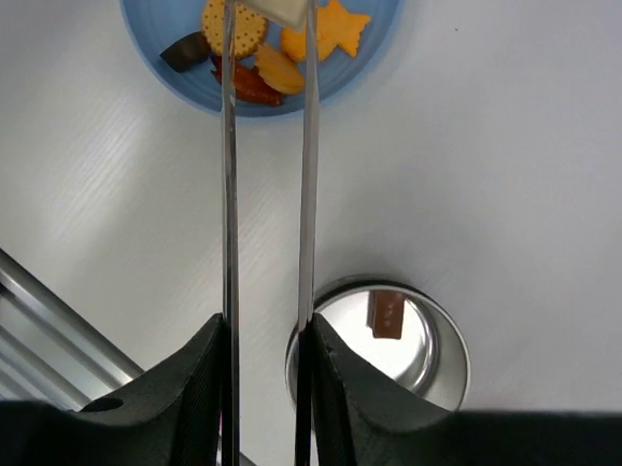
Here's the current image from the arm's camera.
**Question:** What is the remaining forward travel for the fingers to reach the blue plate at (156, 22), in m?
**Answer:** The blue plate at (156, 22): 0.256 metres.

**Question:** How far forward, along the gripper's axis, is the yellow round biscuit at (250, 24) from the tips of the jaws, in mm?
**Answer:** Roughly 244 millimetres ahead of the tips.

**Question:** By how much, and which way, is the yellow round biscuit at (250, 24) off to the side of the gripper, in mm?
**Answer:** Maybe 15 millimetres to the left.

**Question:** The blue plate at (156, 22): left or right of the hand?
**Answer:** The blue plate at (156, 22)? left.

